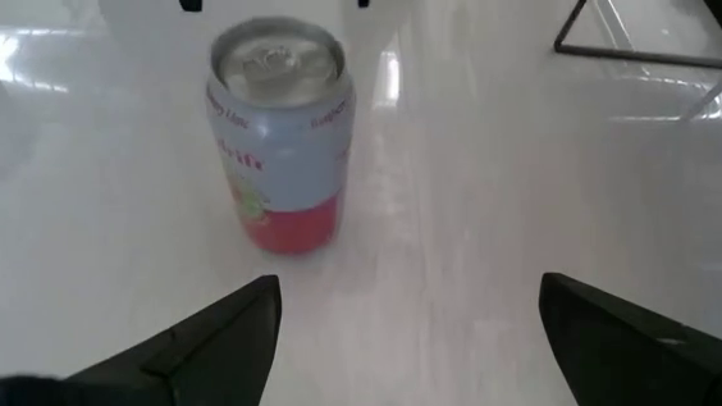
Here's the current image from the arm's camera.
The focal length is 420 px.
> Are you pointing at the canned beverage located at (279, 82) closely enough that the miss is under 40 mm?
no
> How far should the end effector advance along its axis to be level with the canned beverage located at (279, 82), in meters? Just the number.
0.075
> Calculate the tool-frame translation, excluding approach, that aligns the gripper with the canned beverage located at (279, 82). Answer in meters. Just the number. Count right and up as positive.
[-0.047, 0.052]
